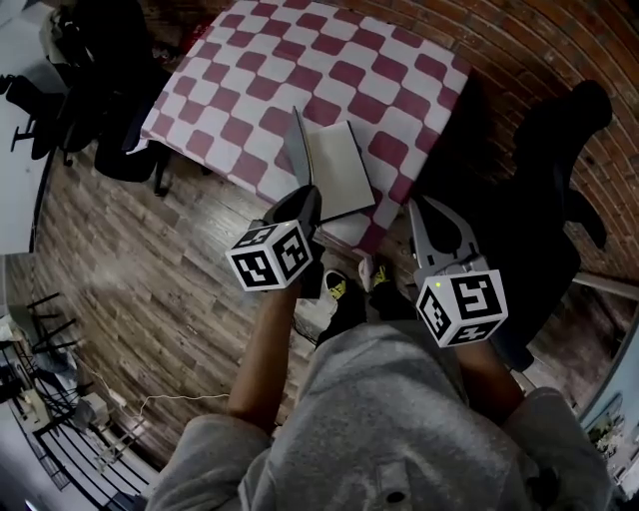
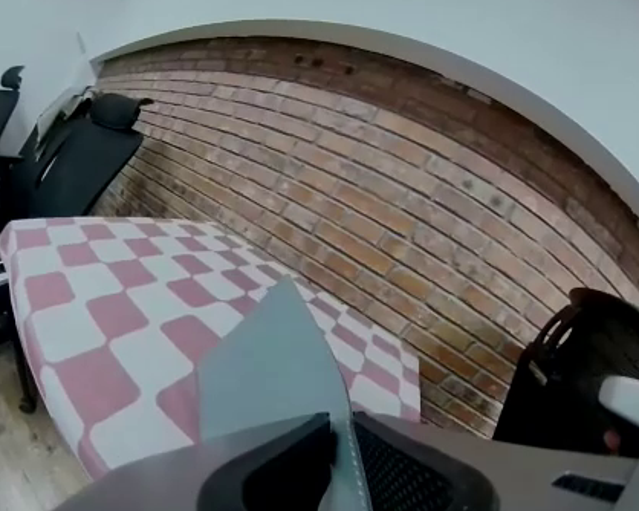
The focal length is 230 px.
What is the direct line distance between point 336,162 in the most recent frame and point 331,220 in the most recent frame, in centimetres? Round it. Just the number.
17
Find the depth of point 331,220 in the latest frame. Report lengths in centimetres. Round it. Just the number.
66
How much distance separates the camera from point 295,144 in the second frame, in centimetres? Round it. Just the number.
69
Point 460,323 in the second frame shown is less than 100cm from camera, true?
yep
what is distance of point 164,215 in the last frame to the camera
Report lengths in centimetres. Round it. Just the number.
94
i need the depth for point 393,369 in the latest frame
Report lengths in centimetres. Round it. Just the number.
43
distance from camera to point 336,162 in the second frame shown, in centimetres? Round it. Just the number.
65
